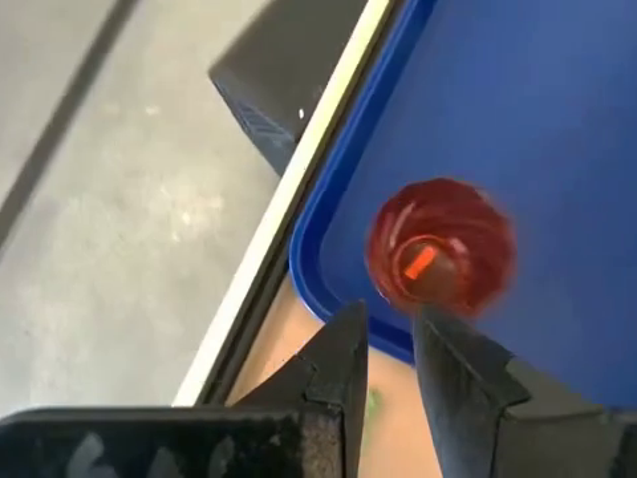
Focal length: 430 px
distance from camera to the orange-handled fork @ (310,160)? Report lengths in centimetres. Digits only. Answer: No orange-handled fork in this image.
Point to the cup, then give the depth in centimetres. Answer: (441,252), 25.9 cm
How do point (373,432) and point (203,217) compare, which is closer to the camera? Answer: point (373,432)
